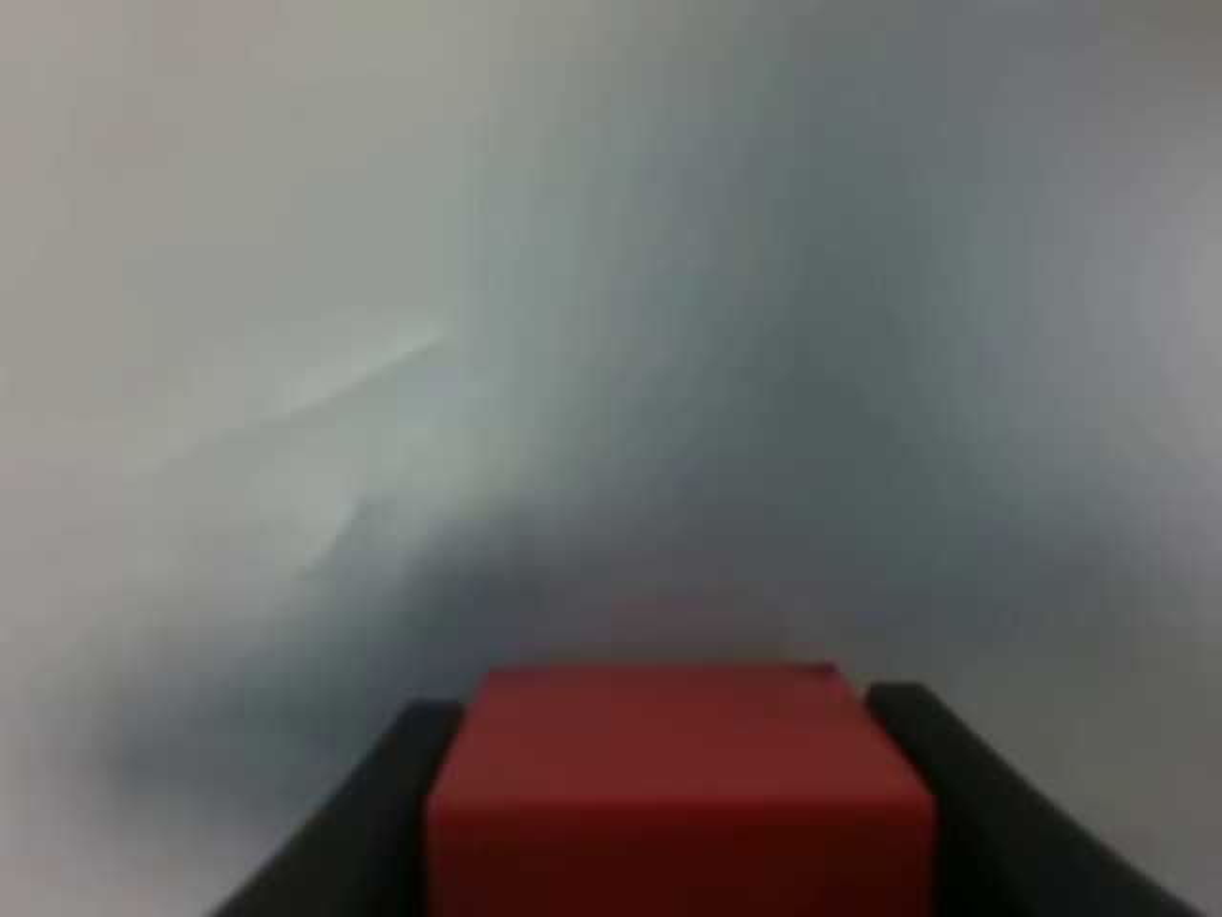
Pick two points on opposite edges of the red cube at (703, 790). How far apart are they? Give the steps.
Actual span ~ 4.2 cm
Opposite edges: (434, 790), (927, 790)
Span in pixels = 927 - 434 = 493 px
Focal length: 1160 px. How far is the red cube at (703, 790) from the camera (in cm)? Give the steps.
Depth = focal length * actual span / span in pixels = 1160 * 4.2 / 493 = 9.9 cm
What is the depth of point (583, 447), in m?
0.130
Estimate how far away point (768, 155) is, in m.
0.125
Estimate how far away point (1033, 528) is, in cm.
12.7
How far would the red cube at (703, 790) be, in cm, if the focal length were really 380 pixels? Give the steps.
Depth = focal length * actual span / span in pixels = 380 * 4.2 / 493 = 3.2 cm
